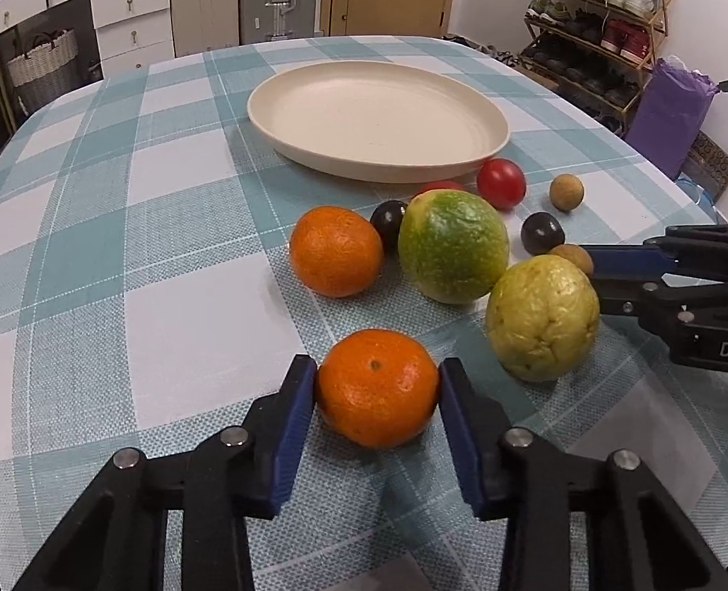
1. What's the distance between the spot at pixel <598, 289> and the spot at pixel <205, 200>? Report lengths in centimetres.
The distance is about 21.5 centimetres.
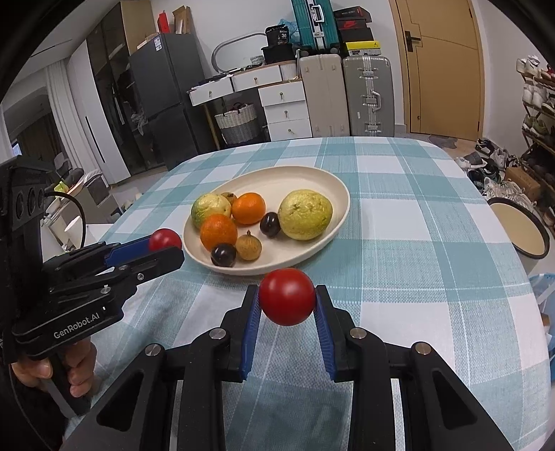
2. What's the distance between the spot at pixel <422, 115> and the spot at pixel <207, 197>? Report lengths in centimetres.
The distance is about 253.8 centimetres.
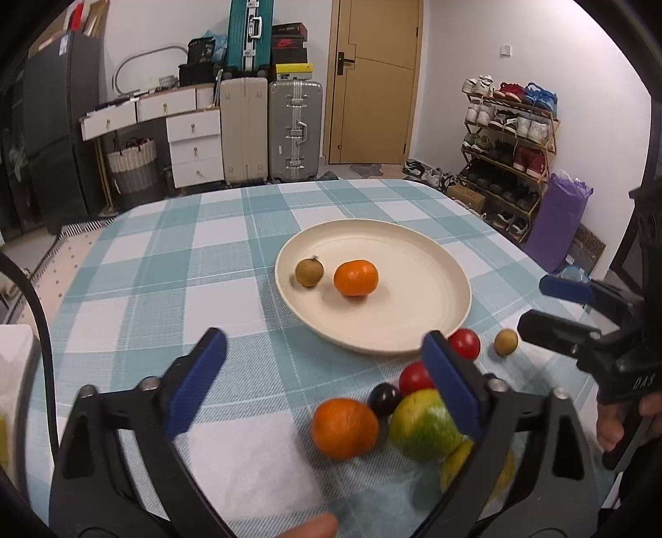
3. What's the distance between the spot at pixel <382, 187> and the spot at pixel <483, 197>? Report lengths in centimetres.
The distance is about 148.3 centimetres.
